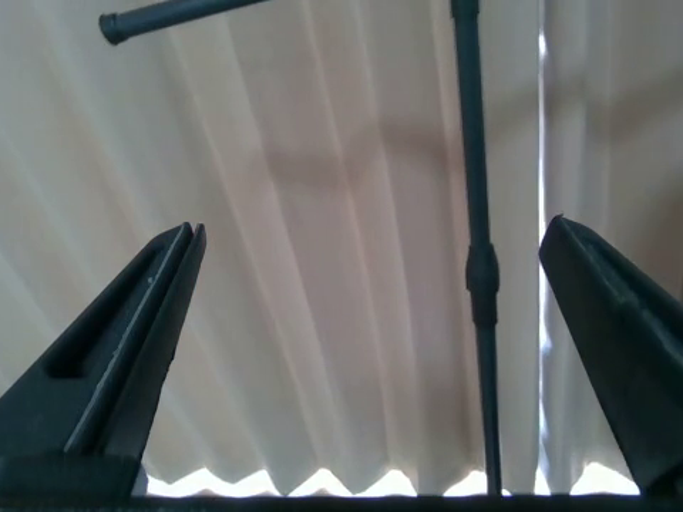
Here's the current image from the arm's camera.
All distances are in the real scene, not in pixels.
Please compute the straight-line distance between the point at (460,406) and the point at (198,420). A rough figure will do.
56 centimetres
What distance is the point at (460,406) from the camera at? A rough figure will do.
95 centimetres
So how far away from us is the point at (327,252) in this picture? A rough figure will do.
75 centimetres
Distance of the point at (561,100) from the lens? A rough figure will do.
60 centimetres
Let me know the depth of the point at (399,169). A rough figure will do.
66 centimetres
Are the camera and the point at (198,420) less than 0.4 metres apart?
no
